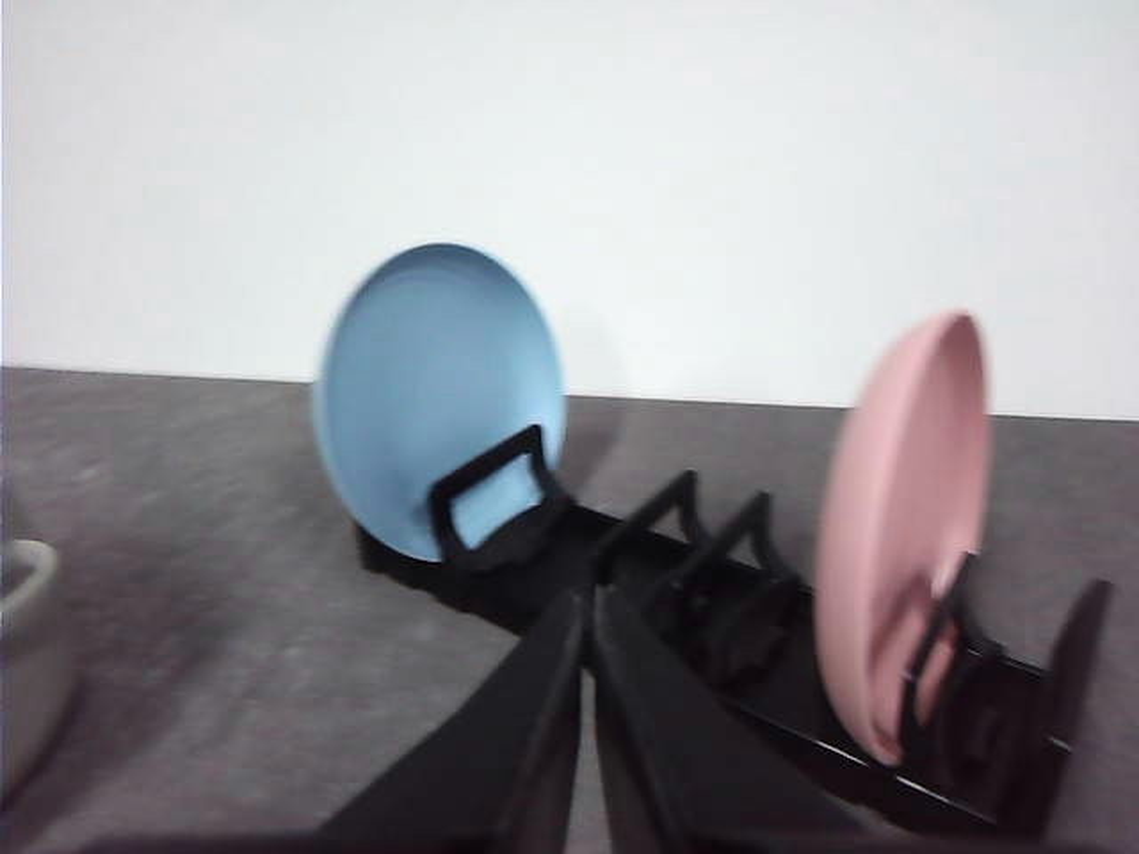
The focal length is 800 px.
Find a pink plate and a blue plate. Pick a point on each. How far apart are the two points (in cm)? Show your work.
Pink plate: at (903, 506), depth ≈ 41.0 cm
Blue plate: at (440, 365), depth ≈ 52.9 cm
Gap in the image plane ≈ 26.9 cm
Depth gap = 52.9 - 41.0 = 11.9 cm
Total distance = sqrt(gap in the image plane^2 + depth gap^2) = sqrt(26.9^2 + 11.9^2) = 29.4 cm
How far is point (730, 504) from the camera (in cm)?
59.0
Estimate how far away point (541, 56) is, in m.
0.66
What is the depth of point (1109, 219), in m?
0.63
